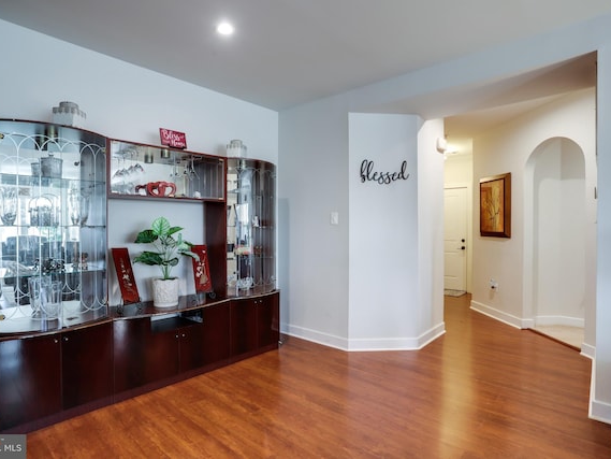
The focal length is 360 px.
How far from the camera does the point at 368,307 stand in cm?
386

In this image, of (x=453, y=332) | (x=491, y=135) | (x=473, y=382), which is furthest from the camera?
(x=491, y=135)

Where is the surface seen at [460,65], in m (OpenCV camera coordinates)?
(1.28, -1.37, 3.02)

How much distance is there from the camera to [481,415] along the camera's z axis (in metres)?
2.52

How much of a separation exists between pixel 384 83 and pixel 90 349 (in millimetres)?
3362

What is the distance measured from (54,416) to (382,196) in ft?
10.9

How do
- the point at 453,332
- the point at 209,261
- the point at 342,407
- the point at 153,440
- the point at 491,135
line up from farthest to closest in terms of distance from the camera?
1. the point at 491,135
2. the point at 453,332
3. the point at 209,261
4. the point at 342,407
5. the point at 153,440

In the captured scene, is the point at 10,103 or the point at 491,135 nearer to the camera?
the point at 10,103

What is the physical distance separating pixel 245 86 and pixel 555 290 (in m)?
4.69

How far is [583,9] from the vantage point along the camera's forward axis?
2.37 m

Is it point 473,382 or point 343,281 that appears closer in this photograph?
point 473,382

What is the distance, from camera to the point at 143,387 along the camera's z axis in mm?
2761

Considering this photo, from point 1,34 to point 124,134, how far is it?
98 centimetres

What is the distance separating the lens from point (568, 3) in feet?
7.59

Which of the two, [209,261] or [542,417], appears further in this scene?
[209,261]

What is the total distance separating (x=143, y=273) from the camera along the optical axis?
3.20m

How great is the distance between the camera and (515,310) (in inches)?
188

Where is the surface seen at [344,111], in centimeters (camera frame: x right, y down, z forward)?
(41, -126, 382)

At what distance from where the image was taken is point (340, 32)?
2.62 metres

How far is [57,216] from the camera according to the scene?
2536 mm

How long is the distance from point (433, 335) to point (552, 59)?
2.96 metres

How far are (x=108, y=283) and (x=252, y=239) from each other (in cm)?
143

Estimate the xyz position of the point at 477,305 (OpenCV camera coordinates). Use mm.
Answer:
(2641, 1174, 5596)
